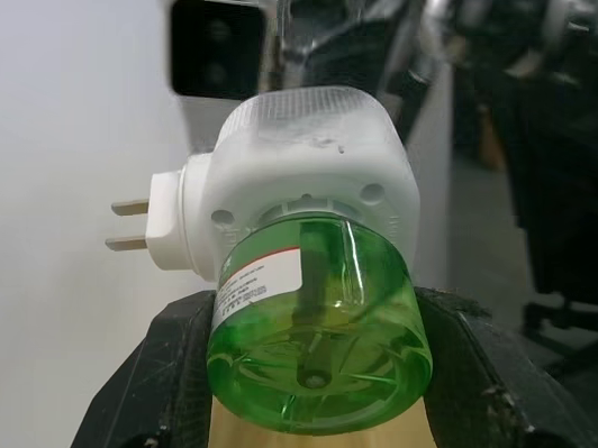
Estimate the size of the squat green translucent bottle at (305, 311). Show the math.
Physical size ≈ 4.3 cm
Endpoints: (281, 220), (337, 432)
Apparent size = √((337 − 281)² + (432 − 220)²) = 219 px
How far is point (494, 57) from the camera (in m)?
0.289
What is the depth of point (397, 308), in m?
0.075
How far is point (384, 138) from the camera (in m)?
0.100
